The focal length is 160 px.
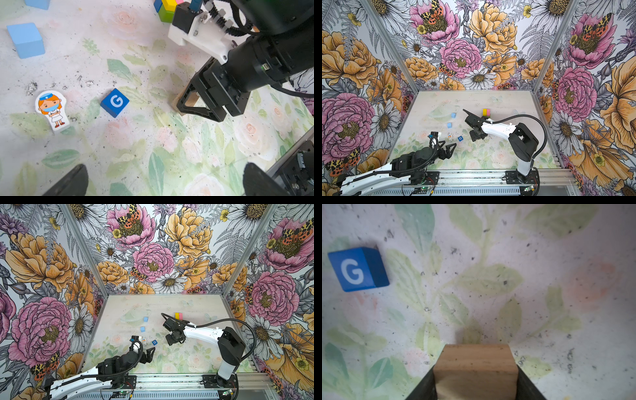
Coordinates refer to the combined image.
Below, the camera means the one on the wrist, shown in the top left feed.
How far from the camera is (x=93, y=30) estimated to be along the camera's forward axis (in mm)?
297

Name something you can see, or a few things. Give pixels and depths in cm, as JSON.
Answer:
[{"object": "blue block", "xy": [158, 3], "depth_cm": 38.8}]

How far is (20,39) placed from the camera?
0.210m

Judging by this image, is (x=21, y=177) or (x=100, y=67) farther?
(x=100, y=67)

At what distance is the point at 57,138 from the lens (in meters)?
0.212

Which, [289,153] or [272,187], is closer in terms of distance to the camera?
[272,187]

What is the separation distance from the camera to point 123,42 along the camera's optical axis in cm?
31.4

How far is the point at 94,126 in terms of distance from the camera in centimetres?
23.5

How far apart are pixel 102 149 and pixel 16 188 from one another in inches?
3.43

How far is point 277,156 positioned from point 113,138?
14.63 inches

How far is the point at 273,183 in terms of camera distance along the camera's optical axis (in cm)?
7.6

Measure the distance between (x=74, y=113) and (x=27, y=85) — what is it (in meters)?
0.068

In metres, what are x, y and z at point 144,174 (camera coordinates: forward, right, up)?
(0.237, -0.017, -0.099)

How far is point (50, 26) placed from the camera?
266mm

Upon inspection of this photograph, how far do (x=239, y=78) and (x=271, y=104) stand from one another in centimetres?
35.2

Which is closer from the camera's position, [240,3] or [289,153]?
[240,3]

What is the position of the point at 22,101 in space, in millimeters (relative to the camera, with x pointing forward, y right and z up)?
(212, -167, -2)

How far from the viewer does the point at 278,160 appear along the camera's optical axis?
1.194 feet
